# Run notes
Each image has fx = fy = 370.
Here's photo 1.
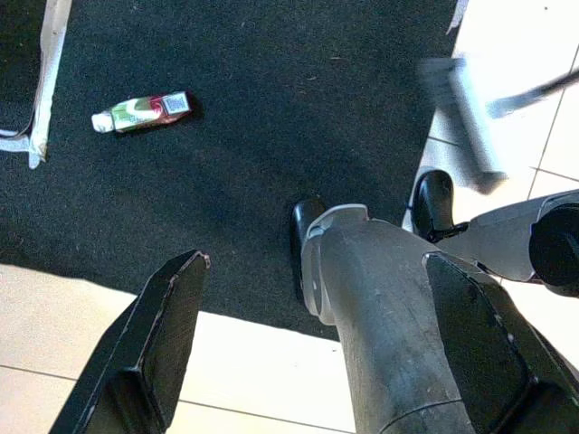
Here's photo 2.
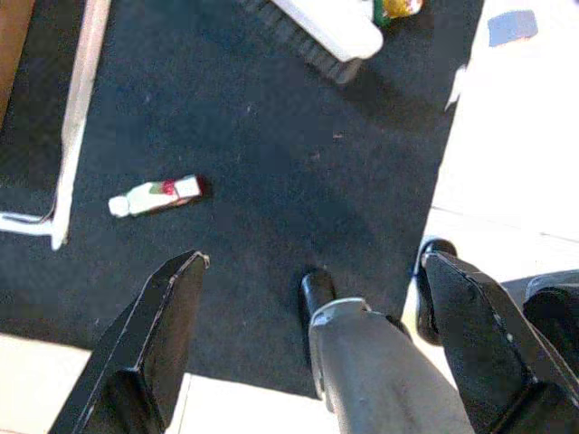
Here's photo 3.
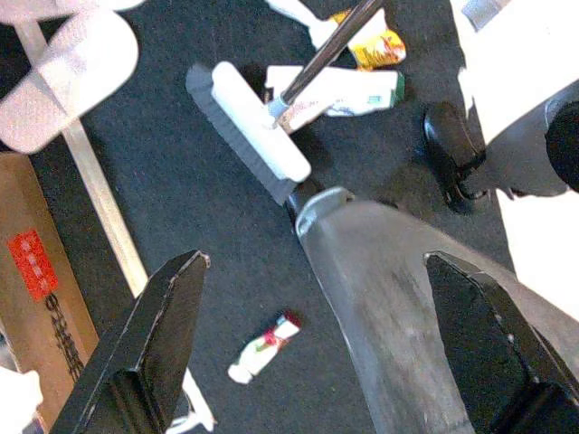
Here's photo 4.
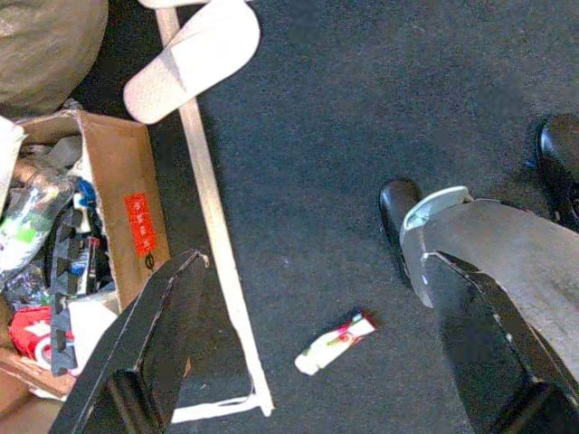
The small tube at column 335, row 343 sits 63.1 centimetres from the camera.
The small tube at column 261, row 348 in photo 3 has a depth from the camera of 63.7 centimetres.
